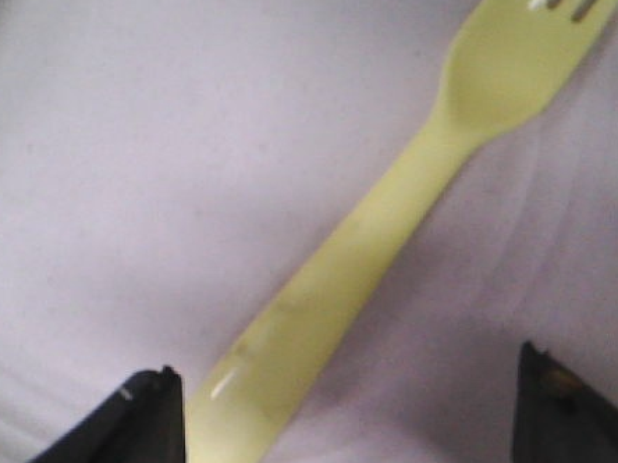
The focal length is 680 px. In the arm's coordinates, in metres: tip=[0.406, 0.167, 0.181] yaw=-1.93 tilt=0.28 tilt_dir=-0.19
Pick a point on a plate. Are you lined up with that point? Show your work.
Plate: at (184, 88)
Where the gripper would land: (358, 339)
Error right in the picture ≈ -0.040 m
Error up in the picture ≈ 0.062 m
Picture right, in the arm's axes = (cos(yaw), sin(yaw)) = (cos(-1.93), sin(-1.93)) = (-0.352, -0.936)
Picture up, in the arm's axes = (-sin(yaw), cos(yaw)) = (0.936, -0.352)
Move = error right × picture right + error up × picture up = -0.040 × (-0.352, -0.936) + 0.062 × (0.936, -0.352) = (0.072, 0.016) m
Target = tip + move = (0.406, 0.167) + (0.072, 0.016) = (0.478, 0.183) m
Length of the move = √(0.072² + 0.016²) = 0.074 m
Lined up (within 0.02 m)? 0.074 ≥ 0.02, so no
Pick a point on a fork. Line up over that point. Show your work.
Fork: at (518, 49)
Where the gripper would land: (358, 339)
Error right in the picture ≈ 0.037 m
Error up in the picture ≈ 0.067 m
Picture right, in the arm's axes = (cos(yaw), sin(yaw)) = (cos(-1.93), sin(-1.93)) = (-0.352, -0.936)
Picture up, in the arm's axes = (-sin(yaw), cos(yaw)) = (0.936, -0.352)
Move = error right × picture right + error up × picture up = 0.037 × (-0.352, -0.936) + 0.067 × (0.936, -0.352) = (0.050, -0.058) m
Target = tip + move = (0.406, 0.167) + (0.050, -0.058) = (0.456, 0.109) m
Length of the move = √(0.050² + (-0.058)²) = 0.077 m
Lined up already (within 0.02 m)? 0.077 ≥ 0.02, so no
